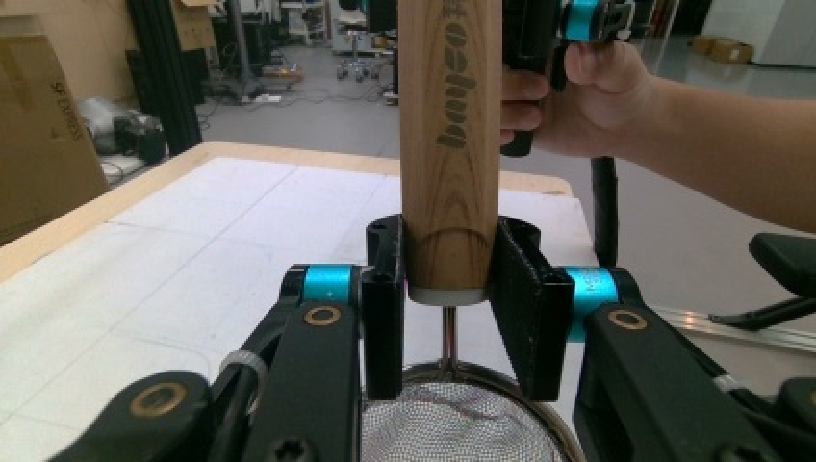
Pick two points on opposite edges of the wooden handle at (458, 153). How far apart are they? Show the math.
Physical size ≈ 2.2 cm
Opposite edges: (401, 153), (497, 153)
Size in the image = 497 − 401 = 96 px
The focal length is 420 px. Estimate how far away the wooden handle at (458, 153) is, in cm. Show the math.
Distance = focal length × physical size ÷ size in the image = 420 × 2.2 ÷ 96 = 9.6 cm
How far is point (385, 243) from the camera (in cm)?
9.1
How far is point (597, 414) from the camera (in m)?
0.073
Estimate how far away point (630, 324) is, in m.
0.068
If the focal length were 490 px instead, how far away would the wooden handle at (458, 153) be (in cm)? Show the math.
Distance = focal length × physical size ÷ size in the image = 490 × 2.2 ÷ 96 = 11.2 cm
